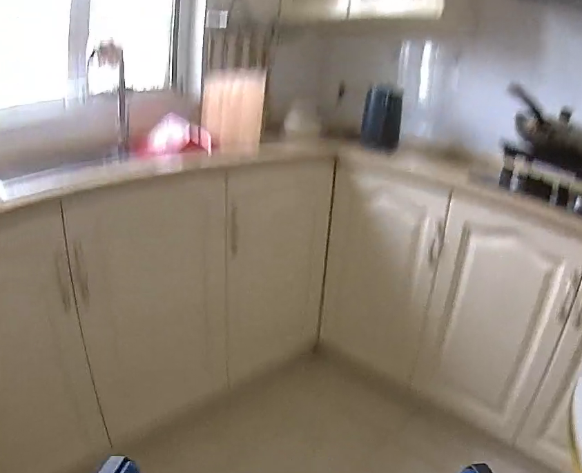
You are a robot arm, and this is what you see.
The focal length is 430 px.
In the comparison between point (500,396) and point (366,338), the closer to the camera is point (500,396).
Of point (389,34) and point (505,241), the shallower in depth is point (505,241).
Point (257,224) appears at a camera distance of 47.1 inches.
The photo places point (431,364) at a depth of 49.5 inches.
The range from the camera to point (30,418) is 32.0 inches.
The direct distance between point (30,418) and point (431,364) works out to 44.4 inches.
